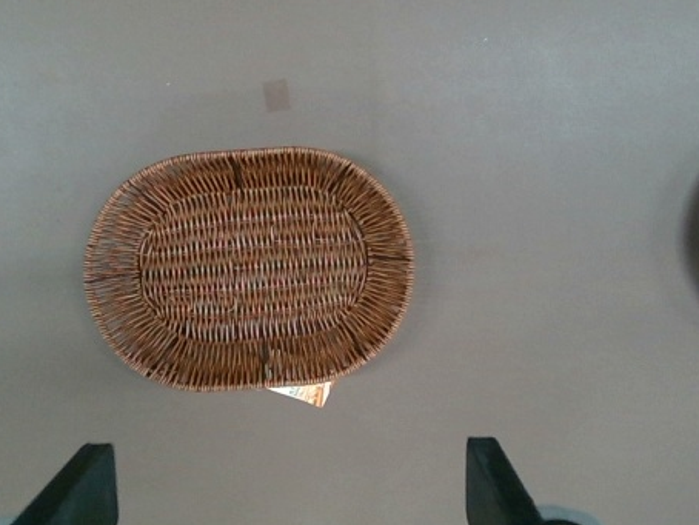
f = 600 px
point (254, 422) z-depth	610 millimetres
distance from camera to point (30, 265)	568 millimetres
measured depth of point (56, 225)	564 millimetres
